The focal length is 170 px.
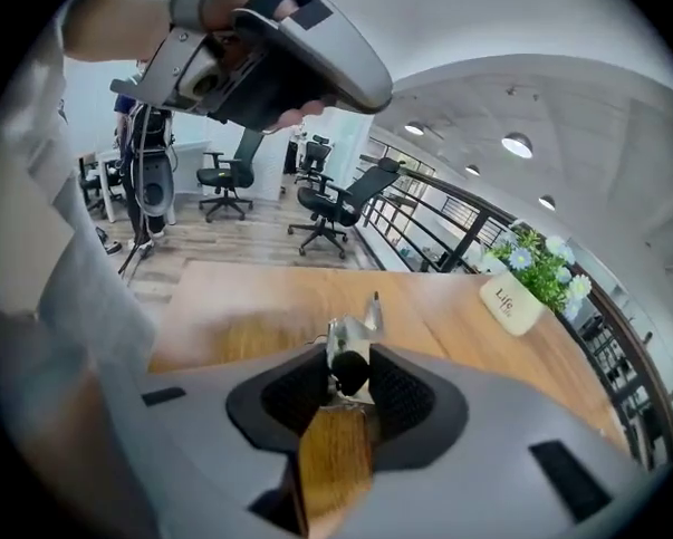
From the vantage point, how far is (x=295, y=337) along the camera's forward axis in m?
0.138

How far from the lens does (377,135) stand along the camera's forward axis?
414.4 cm

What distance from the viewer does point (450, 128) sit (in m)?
3.245

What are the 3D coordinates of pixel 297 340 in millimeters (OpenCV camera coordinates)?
(-34, 61, 136)

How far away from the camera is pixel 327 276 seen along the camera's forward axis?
210 millimetres

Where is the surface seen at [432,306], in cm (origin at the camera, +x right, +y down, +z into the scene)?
(13.7, 5.4, 21.7)

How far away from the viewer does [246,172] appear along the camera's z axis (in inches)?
58.83

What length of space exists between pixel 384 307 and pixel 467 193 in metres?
1.213

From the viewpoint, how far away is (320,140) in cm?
281.3

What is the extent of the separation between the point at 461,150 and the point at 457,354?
20.917 feet

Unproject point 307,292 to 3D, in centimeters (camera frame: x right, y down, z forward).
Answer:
(-3.2, 2.6, 18.1)

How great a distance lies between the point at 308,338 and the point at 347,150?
290.5 cm

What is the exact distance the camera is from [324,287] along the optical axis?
194 millimetres

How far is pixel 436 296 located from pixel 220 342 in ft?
0.924

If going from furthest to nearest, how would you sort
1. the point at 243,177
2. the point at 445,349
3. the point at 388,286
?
the point at 243,177 > the point at 388,286 > the point at 445,349

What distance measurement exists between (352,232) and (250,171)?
4.552 feet

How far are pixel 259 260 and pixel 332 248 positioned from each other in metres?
0.729

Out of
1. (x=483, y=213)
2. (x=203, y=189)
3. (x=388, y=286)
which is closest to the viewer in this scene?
(x=388, y=286)

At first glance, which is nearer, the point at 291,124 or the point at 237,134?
the point at 291,124

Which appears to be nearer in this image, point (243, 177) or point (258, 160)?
point (243, 177)

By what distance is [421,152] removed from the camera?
4.356m

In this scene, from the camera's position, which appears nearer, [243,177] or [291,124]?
[291,124]

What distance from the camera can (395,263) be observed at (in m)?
1.621
